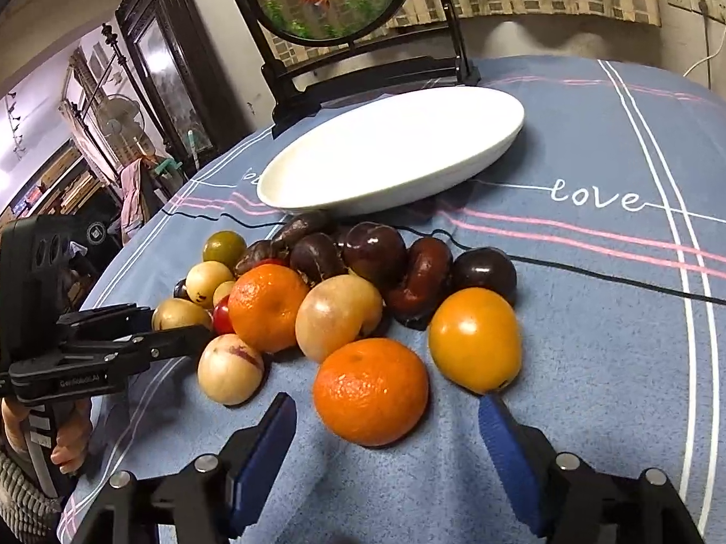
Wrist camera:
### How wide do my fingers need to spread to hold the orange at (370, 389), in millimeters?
Approximately 44 mm

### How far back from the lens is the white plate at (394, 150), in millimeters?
Approximately 294 mm

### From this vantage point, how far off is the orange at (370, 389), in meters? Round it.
Approximately 0.11 m

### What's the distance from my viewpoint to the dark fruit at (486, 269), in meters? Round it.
Approximately 0.14 m

